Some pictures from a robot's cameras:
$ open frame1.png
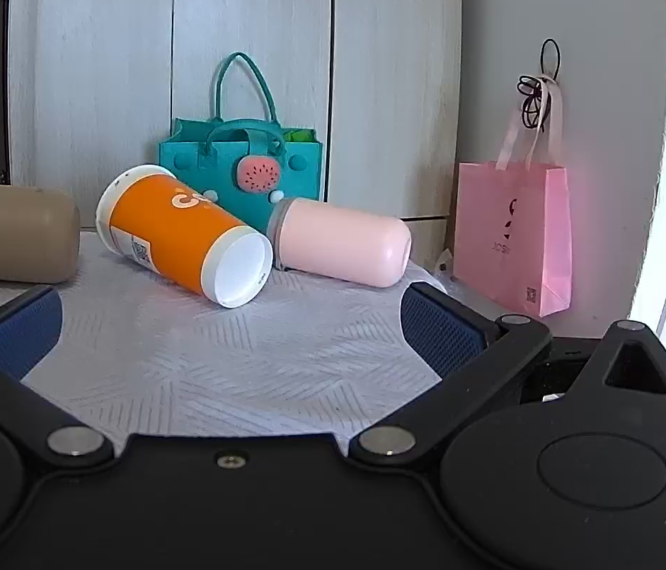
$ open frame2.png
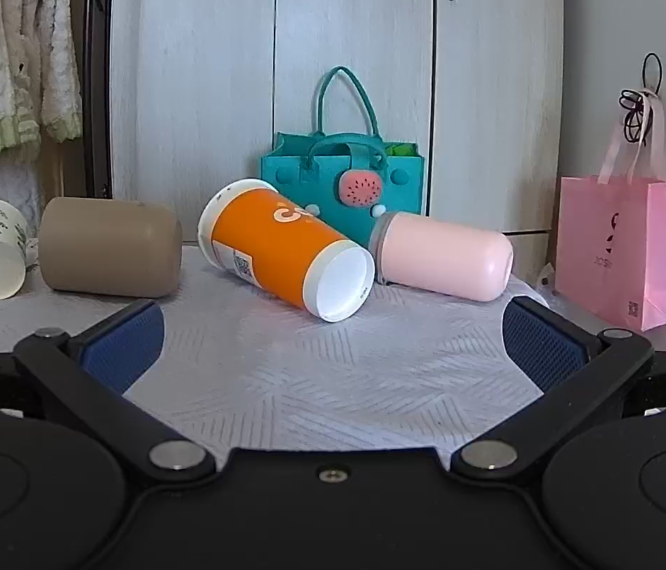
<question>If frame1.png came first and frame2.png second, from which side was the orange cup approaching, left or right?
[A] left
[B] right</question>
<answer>[A] left</answer>
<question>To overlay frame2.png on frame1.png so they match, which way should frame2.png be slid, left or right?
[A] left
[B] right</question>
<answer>[A] left</answer>
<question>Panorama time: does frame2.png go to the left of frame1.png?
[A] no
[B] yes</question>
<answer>[B] yes</answer>
